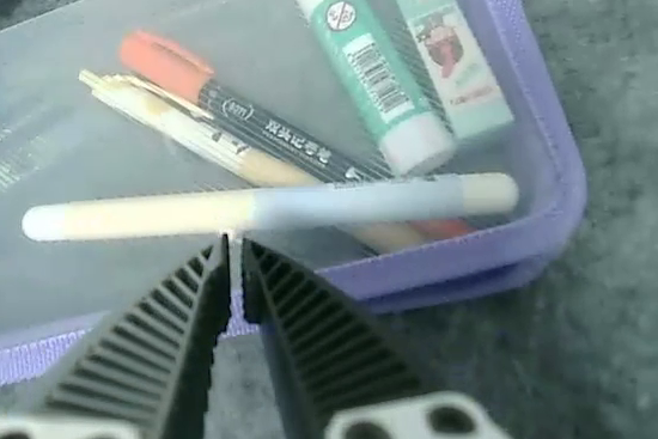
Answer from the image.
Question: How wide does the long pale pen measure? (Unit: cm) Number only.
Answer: 1.1

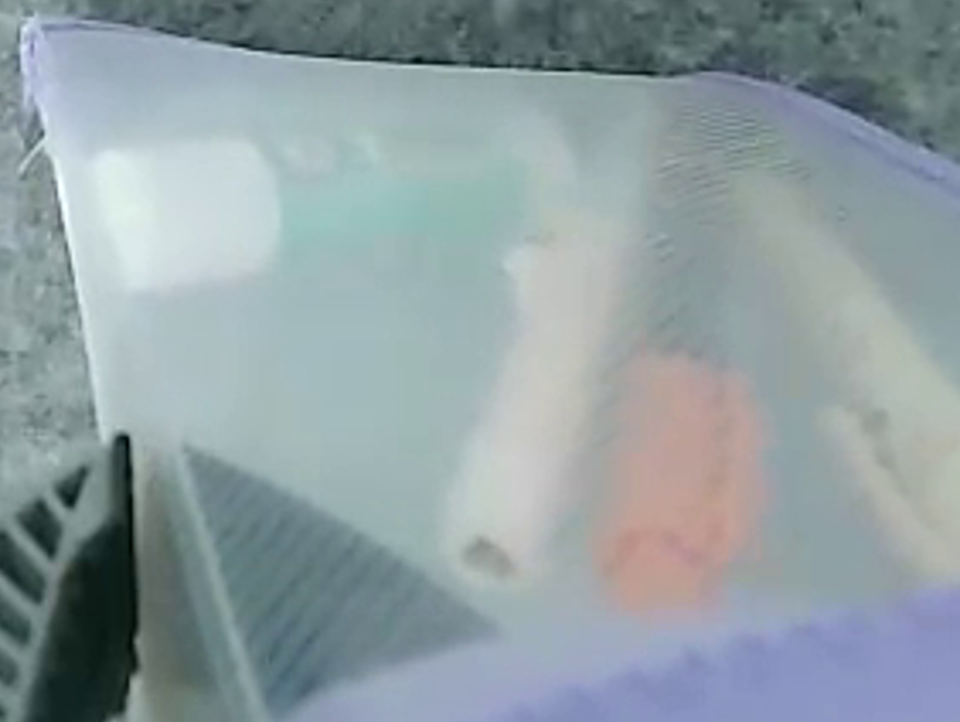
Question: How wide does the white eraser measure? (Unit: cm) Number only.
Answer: 2.9

